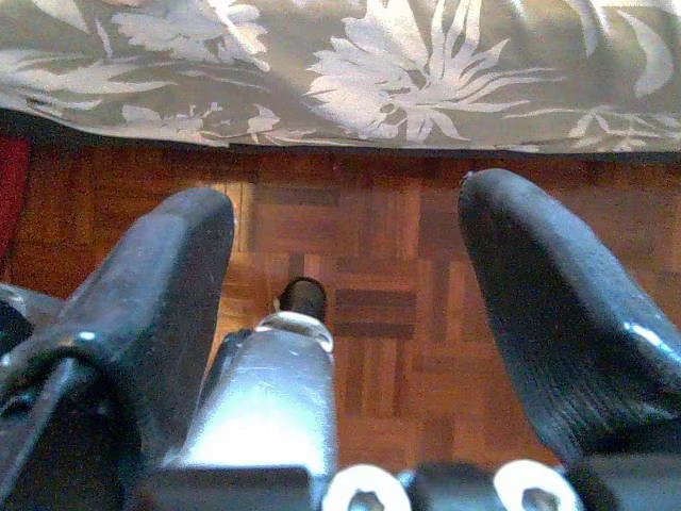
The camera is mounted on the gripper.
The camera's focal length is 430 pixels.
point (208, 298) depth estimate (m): 0.08
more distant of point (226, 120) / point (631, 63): point (226, 120)
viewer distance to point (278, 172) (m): 0.66
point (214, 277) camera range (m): 0.08
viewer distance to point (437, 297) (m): 0.68
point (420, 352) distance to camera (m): 0.69
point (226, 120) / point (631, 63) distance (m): 0.35
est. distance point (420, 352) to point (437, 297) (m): 0.09
